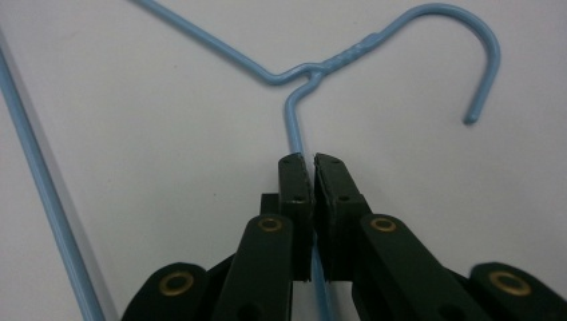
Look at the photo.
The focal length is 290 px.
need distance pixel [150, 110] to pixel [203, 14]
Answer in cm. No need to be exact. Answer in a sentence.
The Euclidean distance from pixel [150, 110] to pixel [203, 14] measures 5 cm.
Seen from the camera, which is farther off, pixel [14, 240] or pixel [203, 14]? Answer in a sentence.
When pixel [14, 240] and pixel [203, 14] are compared by camera distance, the farther is pixel [203, 14].
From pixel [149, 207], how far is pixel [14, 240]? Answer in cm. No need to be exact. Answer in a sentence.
The 3D distance between pixel [149, 207] and pixel [14, 240] comes to 5 cm.
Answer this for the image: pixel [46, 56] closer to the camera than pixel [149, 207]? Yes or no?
No.
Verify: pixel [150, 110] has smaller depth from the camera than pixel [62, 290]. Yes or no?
No.
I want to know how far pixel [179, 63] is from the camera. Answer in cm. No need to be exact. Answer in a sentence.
In camera coordinates, pixel [179, 63] has a depth of 13 cm.
